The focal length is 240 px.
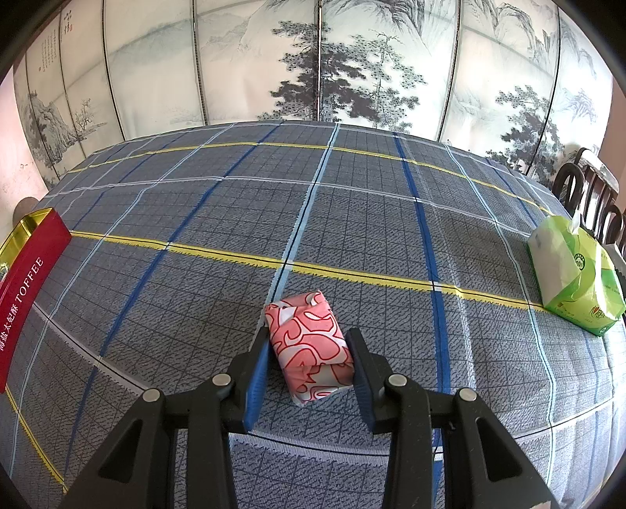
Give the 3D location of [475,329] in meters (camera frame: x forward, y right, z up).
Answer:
(0.129, 0.112, -0.039)

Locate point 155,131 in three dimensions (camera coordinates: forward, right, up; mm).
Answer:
(832, -729, 663)

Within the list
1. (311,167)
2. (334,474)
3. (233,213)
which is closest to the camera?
(334,474)

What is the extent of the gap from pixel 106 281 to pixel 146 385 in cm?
10.7

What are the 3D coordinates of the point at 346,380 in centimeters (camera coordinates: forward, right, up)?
(9.4, 1.6, -4.7)

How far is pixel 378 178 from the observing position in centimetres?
24.6

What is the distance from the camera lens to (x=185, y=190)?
0.762ft

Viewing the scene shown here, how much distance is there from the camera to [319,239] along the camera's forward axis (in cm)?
18.1

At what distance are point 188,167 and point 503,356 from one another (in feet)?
1.263

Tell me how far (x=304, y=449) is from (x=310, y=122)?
1.548 ft

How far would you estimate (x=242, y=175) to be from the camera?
248mm

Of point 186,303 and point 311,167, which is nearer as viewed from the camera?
point 186,303

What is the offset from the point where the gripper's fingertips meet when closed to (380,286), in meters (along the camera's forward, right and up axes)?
(0.023, 0.046, 0.026)

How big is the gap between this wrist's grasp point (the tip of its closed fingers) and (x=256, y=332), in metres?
0.031

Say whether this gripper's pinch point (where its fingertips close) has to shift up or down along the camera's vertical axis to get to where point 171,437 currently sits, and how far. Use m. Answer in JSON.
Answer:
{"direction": "down", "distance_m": 0.016}

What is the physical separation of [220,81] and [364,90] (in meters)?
0.556

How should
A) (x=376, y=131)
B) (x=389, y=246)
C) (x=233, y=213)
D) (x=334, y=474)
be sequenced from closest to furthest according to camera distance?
(x=334, y=474) < (x=389, y=246) < (x=233, y=213) < (x=376, y=131)

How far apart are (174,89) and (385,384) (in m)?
1.182

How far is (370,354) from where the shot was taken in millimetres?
91

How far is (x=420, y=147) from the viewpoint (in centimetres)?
33.2

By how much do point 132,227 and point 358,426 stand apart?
25.7 cm

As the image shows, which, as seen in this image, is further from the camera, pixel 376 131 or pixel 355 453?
pixel 376 131

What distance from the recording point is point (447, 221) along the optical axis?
20.1 centimetres

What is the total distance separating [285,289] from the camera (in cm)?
15.1

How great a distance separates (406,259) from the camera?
16.8 centimetres

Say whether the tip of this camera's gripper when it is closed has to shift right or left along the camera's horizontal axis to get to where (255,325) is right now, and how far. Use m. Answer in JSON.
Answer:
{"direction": "left", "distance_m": 0.032}

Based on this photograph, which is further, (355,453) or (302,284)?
(302,284)
